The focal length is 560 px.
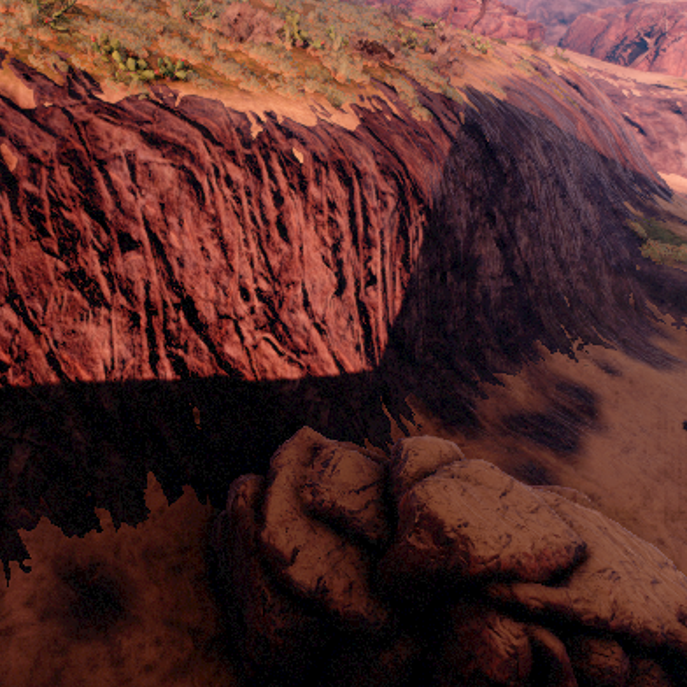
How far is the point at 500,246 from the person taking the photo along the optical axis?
521 inches

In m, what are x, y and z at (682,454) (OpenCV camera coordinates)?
(6.17, 2.00, 11.75)

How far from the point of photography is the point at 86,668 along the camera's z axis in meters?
5.33

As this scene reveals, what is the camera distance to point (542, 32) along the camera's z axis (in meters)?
43.9

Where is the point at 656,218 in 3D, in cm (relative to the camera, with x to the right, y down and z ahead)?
(1040, -436, 2061)

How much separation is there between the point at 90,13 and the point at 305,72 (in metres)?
4.27

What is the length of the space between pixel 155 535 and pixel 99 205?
13.9ft

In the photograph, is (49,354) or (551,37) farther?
(551,37)

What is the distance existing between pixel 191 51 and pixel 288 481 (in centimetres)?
783

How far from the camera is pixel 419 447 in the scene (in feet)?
21.4

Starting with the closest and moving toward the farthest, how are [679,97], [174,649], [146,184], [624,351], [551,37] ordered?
[174,649] → [146,184] → [624,351] → [679,97] → [551,37]

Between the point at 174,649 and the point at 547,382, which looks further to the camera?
the point at 547,382

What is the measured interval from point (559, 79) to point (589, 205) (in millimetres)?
7594

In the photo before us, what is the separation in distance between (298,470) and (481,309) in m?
7.57

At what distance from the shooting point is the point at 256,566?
5.55 m

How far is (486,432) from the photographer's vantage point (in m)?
10.6

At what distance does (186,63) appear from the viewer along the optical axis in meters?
9.29

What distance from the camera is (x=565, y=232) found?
15926mm

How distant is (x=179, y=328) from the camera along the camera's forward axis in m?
7.53

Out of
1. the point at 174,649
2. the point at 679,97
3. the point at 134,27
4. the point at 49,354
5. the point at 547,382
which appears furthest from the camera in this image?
the point at 679,97

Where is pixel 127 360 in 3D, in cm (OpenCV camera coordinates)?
(-288, 22, 713)

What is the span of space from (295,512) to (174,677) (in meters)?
1.95

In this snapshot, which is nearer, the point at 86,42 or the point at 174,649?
the point at 174,649
